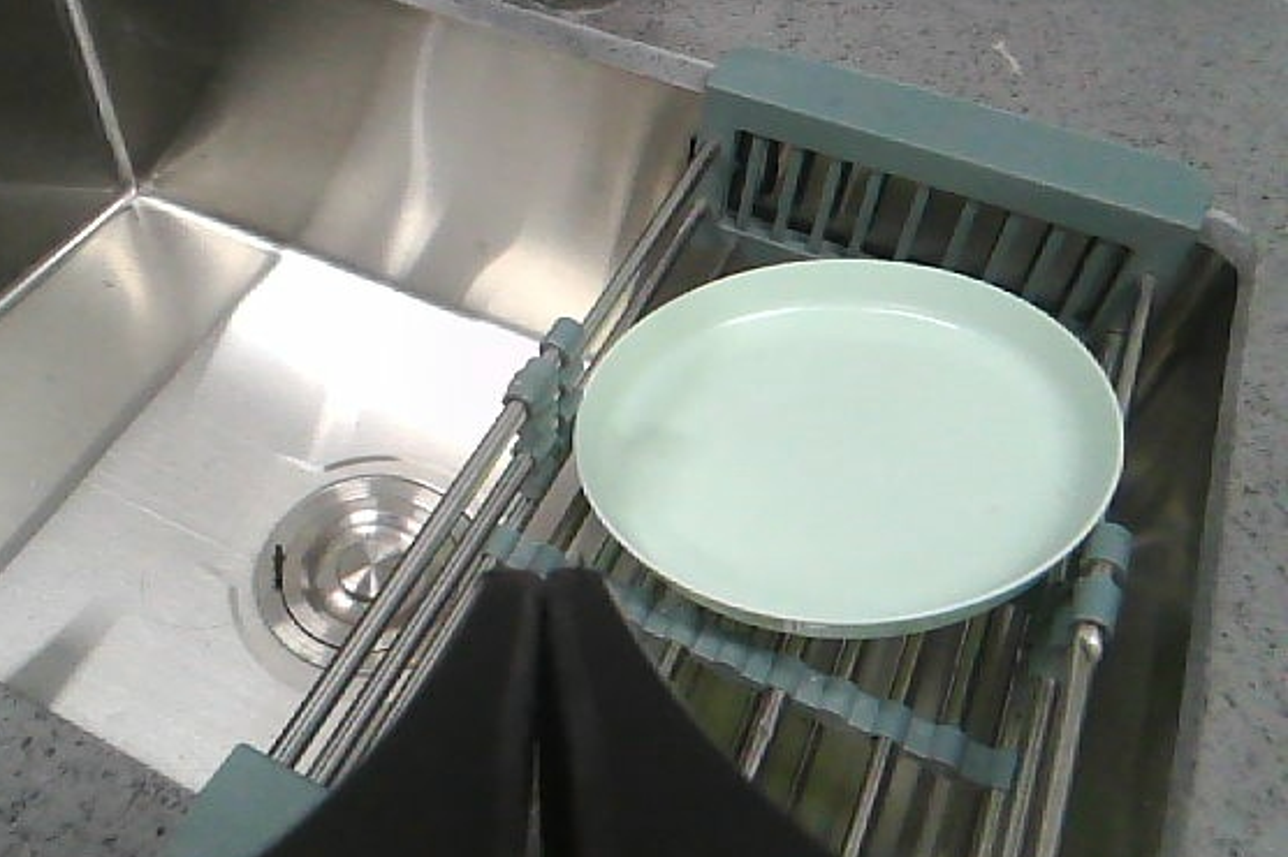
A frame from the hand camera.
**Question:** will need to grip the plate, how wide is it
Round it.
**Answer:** about 0.18 m

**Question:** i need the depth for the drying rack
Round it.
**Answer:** about 0.36 m

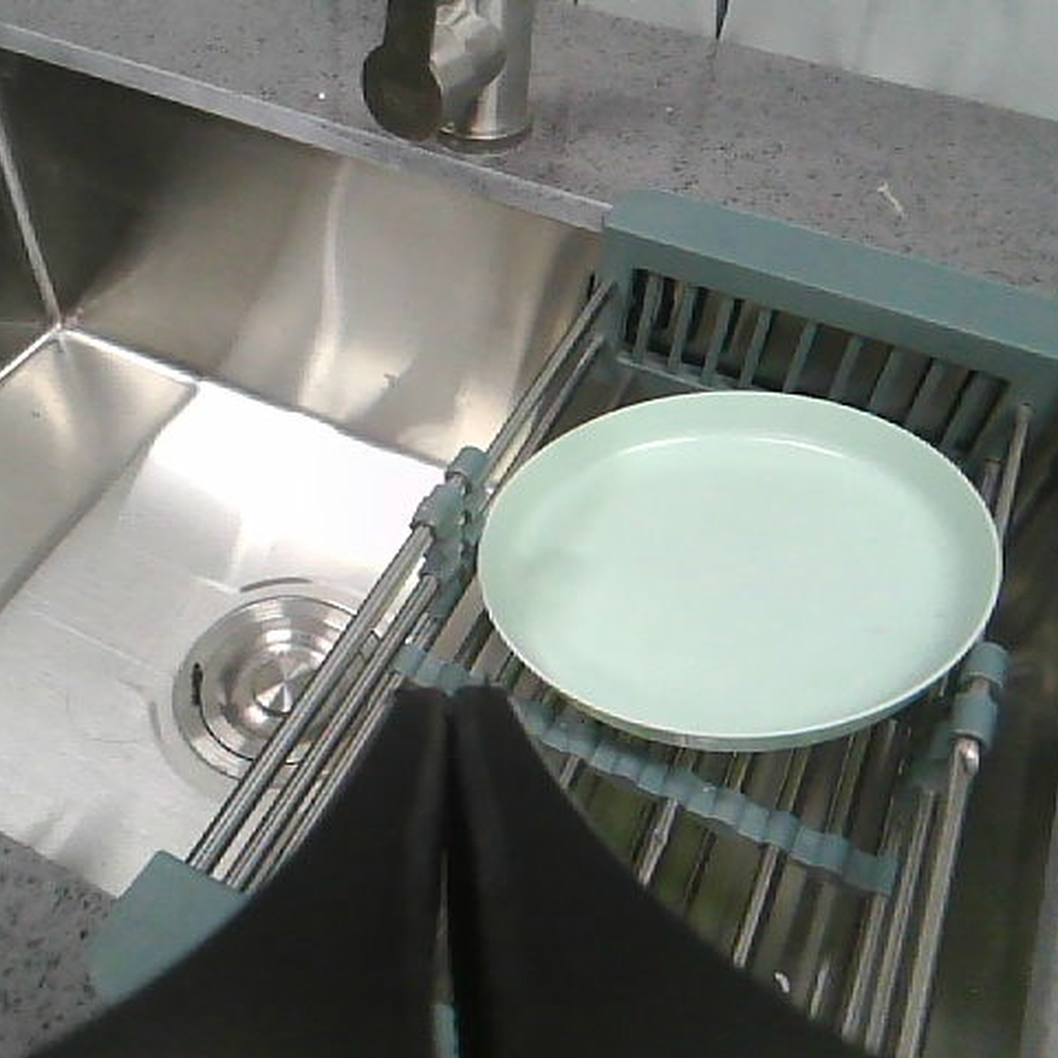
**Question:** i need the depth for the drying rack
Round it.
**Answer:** about 0.36 m

